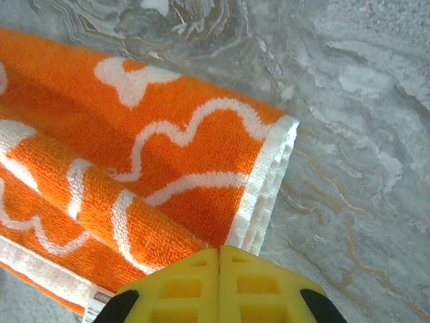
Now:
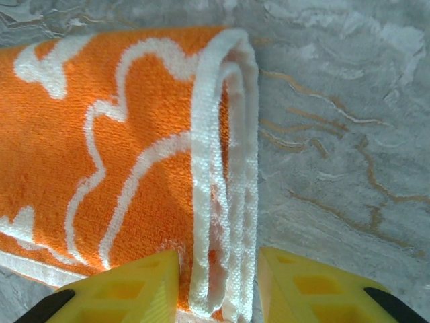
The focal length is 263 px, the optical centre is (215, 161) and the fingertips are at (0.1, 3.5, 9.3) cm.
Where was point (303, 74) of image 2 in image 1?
[322, 162]
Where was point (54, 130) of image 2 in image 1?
[105, 126]
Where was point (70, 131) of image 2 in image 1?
[120, 133]
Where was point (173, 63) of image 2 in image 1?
[251, 124]
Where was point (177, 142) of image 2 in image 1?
[232, 178]
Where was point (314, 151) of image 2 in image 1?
[315, 218]
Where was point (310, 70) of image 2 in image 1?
[328, 161]
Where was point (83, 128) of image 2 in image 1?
[136, 136]
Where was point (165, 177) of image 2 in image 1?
[207, 202]
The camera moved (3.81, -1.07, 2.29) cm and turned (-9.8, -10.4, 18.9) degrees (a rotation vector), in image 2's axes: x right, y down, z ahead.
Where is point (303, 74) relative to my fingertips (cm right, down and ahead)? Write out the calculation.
Same point in image 1: (322, 162)
Lens distortion: small
Corrected for the turn = (322, 162) rotated by (9.8, 10.4, -18.9) degrees = (372, 67)
Shift in x = 372 - 303 = 69 px
Pixels from centre = 372 - 215 = 157 px
Depth = (focal length * move right - pixels from centre * move ahead) / shift = (263 * 3.81 - 157 * 2.29) / 69 = (1002.03 - 359.53) / 69 = 642.5 / 69 = 9.3 cm
Right of the camera = (x - centre x) * depth / focal length = (303 - 215) * 9.3 / 263 = 3.1 cm
Down from the camera = (y - centre y) * depth / focal length = (74 - 161) * 9.3 / 263 = -3.1 cm
Offset = (right, down, depth) - fingertips = (3.1, -3.1, 9.3) - (0.1, 3.5, 9.3) = (3.0, -6.6, 0.0) cm
Is that point where the fingertips would close? no
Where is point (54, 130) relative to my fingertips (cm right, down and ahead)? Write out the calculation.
Same point in image 1: (105, 126)
Lens distortion: small
Corrected for the turn = (105, 126) rotated by (9.8, 10.4, -18.9) degrees = (143, 112)
Shift in x = 143 - 54 = 89 px
Pixels from centre = 143 - 215 = -72 px
Depth = (focal length * move right - pixels from centre * move ahead) / shift = (263 * 3.81 - (-72) * 2.29) / 89 = (1002.03 - (-164.88)) / 89 = 1166.91 / 89 = 13.1 cm
Right of the camera ~ -8.2 cm
Down from the camera ~ -1.6 cm
Offset = (right, down, depth) - fingertips = (-8.2, -1.6, 13.1) - (0.1, 3.5, 9.3) = (-8.3, -5.1, 3.8) cm
Is that point where the fingertips would close? no
